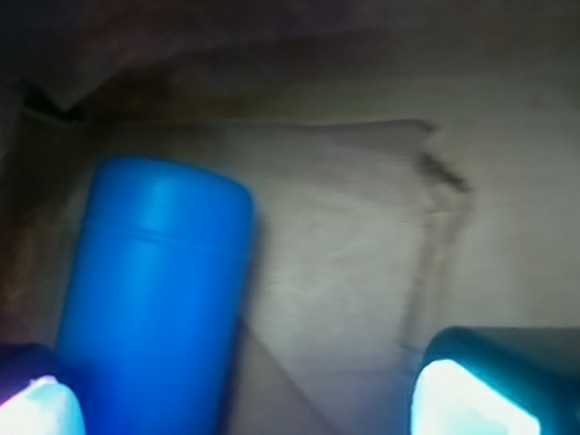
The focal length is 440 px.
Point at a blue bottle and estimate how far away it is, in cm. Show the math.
Position in the image: (148, 325)
Edge pixels: (59, 333), (227, 366)
Size in the image = √((227 - 59)² + (366 - 333)²) = 171 px
Actual size ≈ 3.3 cm
Depth = focal length × actual size / size in the image = 440 × 3.3 / 171 = 8.5 cm
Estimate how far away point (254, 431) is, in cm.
9.7
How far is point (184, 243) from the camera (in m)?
0.080
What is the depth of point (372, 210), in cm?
10.0
